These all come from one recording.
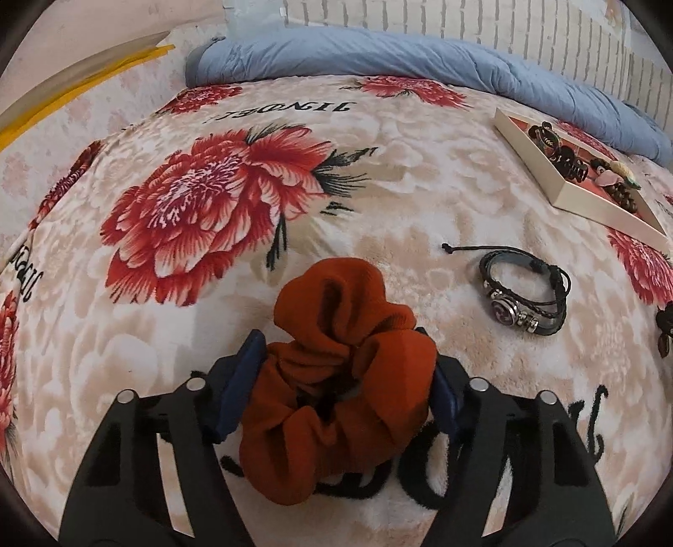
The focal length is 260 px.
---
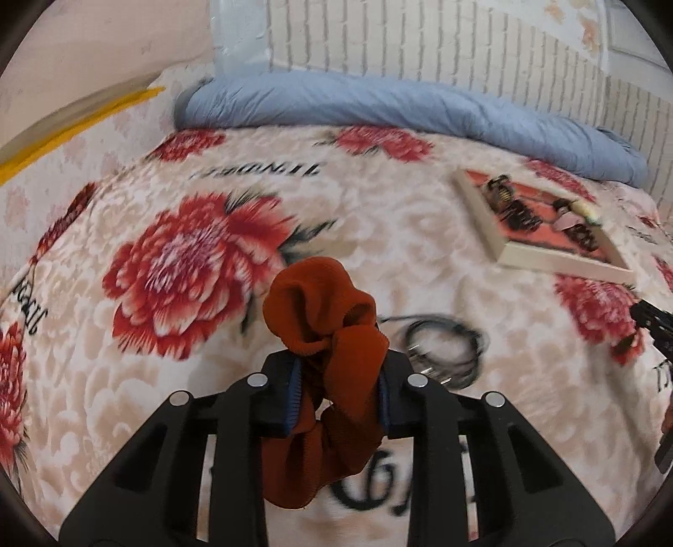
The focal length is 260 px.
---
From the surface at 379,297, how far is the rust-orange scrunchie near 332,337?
5.8 inches
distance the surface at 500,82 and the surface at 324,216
47.1 inches
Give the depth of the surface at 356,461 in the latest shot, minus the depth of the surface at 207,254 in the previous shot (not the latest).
-3.2 inches
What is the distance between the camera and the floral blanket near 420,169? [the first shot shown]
8.8 inches
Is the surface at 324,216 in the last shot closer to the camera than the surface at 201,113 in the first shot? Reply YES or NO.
YES
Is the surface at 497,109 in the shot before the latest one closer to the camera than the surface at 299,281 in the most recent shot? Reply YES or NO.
NO
